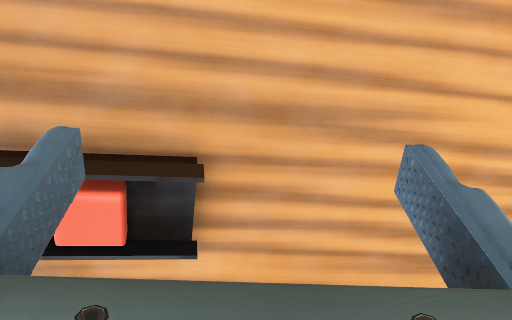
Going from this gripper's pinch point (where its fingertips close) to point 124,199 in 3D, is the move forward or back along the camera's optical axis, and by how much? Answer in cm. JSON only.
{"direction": "forward", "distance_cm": 22.6}

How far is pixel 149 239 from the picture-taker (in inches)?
17.47

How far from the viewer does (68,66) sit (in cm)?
35.3

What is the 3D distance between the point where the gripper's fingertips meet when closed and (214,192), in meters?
0.281

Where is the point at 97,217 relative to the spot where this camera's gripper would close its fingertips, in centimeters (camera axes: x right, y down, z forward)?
(-13.0, 4.8, 22.8)

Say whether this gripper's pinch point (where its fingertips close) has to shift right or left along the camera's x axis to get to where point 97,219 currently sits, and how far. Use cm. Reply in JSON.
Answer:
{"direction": "left", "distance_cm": 13.0}

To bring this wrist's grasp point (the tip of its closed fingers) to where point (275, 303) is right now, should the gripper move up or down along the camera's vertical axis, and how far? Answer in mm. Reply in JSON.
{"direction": "down", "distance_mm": 22}

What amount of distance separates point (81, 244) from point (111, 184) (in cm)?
6.4

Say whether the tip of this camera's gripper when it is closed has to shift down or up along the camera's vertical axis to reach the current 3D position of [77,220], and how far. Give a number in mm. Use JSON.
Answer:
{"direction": "down", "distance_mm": 51}

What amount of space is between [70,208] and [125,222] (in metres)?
0.047

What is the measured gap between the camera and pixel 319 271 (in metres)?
0.526

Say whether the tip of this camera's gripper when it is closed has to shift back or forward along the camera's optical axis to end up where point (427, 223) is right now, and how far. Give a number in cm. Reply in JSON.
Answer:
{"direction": "back", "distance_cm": 2.3}

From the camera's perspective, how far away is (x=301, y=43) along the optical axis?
0.368 m

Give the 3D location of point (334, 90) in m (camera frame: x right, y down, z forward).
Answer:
(0.067, -0.059, 0.396)

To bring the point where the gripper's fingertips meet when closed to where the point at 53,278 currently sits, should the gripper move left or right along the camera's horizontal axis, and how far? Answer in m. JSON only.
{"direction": "left", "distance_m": 0.028}

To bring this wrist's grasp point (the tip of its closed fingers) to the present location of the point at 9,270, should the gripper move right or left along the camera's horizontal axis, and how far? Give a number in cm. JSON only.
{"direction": "left", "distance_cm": 5.3}

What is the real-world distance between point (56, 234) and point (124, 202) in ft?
0.217

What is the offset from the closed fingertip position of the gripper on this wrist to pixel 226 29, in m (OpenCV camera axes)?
(-0.018, -0.100, 0.190)

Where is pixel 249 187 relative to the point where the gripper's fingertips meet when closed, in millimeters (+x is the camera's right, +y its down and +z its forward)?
(-2, 26, 280)

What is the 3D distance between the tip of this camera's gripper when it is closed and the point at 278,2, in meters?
0.219
